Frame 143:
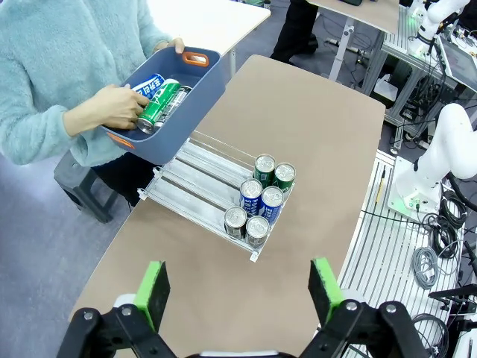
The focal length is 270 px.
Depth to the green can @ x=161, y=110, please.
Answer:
It's roughly 21.2 in from the lens.
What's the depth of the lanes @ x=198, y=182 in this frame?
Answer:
The depth is 30.4 in.
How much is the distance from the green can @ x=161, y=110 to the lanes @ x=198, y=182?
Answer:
Around 11.2 in, point to point.
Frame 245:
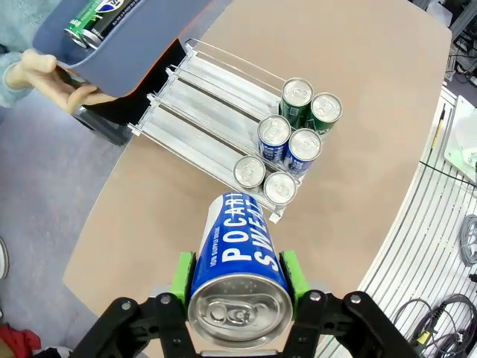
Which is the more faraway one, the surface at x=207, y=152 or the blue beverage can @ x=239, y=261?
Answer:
Probably the surface at x=207, y=152.
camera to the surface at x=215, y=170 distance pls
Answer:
About 21.6 in.
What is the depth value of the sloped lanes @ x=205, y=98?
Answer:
Maybe 22.5 in.
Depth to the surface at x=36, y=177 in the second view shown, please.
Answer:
Approximately 62.6 in.
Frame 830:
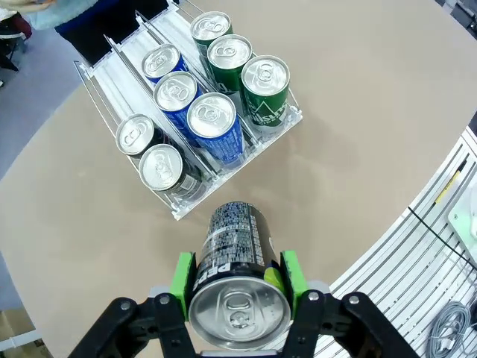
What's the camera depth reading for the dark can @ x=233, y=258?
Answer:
The dark can @ x=233, y=258 sits about 4.9 in away.
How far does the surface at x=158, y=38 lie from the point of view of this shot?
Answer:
That's 18.3 in.
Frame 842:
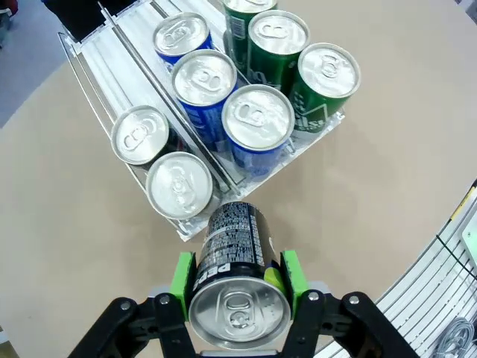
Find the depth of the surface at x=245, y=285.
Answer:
That's 4.3 in.
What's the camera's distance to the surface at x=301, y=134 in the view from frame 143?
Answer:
Its depth is about 34.0 in.
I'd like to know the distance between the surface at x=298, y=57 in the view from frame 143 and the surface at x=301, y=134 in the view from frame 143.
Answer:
I get 75.5 in.
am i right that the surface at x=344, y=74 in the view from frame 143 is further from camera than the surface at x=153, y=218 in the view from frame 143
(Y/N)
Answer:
Y
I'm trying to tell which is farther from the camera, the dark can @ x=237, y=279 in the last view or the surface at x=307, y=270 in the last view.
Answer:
That's the surface at x=307, y=270 in the last view.
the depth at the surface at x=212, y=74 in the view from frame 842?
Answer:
I'd estimate 7.7 in.
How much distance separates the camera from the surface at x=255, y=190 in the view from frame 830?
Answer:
Looks like 15.6 in.
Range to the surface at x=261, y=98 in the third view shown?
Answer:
About 10.8 in.
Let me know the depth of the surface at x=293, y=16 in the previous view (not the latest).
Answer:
Maybe 17.5 in.
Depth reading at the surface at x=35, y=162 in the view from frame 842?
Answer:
I'd say 13.4 in.
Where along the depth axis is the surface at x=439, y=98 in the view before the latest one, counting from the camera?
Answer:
Roughly 15.2 in.
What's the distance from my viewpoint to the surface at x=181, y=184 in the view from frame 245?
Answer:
I'd estimate 21.9 in.
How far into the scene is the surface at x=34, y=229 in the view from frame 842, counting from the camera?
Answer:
Estimated at 12.8 in.
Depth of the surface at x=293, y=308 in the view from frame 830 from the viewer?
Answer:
4.2 in from the camera.
